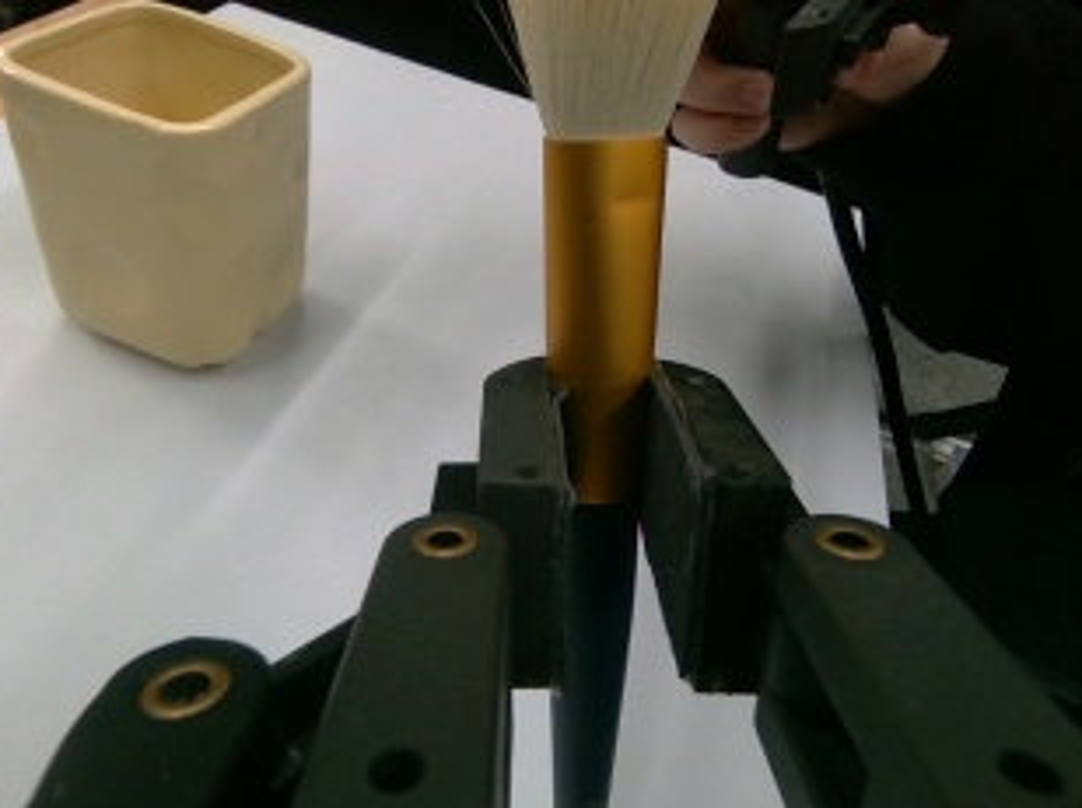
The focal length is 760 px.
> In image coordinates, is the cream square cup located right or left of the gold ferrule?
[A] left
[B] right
A
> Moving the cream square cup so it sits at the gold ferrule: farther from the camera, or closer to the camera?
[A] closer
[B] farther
A
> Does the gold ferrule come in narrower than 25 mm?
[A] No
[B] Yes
B
